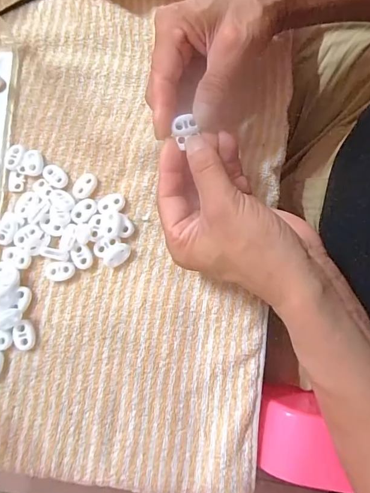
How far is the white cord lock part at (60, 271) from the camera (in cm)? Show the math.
Edge pixels: (44, 271), (75, 271)
Actual span ≈ 2.5 cm
Span in the image = 75 - 44 = 31 px
Focal length ≈ 380 px
Depth = focal length × actual span / span in the image = 380 × 2.5 / 31 = 30.6 cm
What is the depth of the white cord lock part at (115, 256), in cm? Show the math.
Edge pixels: (103, 255), (130, 255)
Actual span ≈ 2.2 cm
Span in the image = 130 - 103 = 27 px
Depth = focal length × actual span / span in the image = 380 × 2.2 / 27 = 31.0 cm
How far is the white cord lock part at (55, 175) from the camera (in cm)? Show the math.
Edge pixels: (45, 166), (66, 186)
Actual span ≈ 2.4 cm
Span in the image = √((66 - 45)² + (186 - 166)²) = 29 px
Depth = focal length × actual span / span in the image = 380 × 2.4 / 29 = 31.4 cm
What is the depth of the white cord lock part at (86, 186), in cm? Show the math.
Edge pixels: (84, 173), (84, 198)
Actual span ≈ 2.1 cm
Span in the image = 198 - 173 = 25 px
Depth = focal length × actual span / span in the image = 380 × 2.1 / 25 = 31.9 cm
